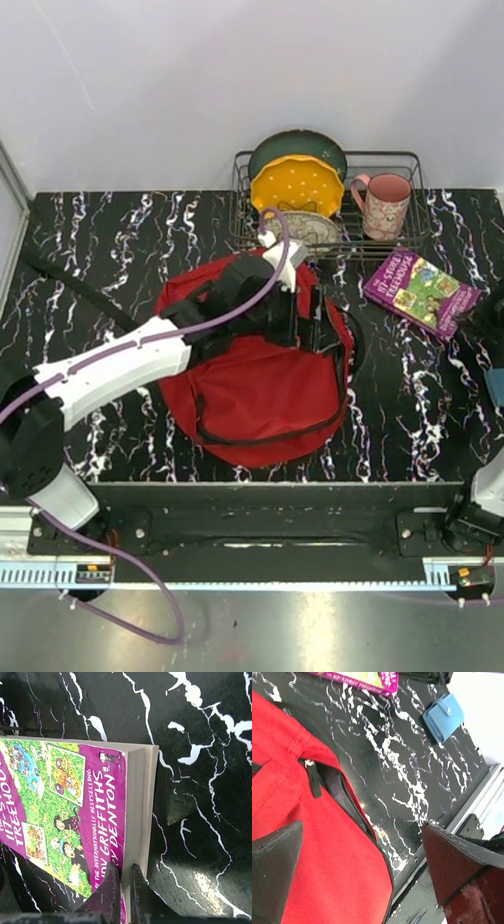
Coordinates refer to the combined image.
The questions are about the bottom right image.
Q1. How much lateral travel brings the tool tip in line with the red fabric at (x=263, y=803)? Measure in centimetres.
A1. left by 9.4 centimetres

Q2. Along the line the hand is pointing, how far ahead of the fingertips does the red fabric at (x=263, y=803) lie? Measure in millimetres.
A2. around 40 millimetres

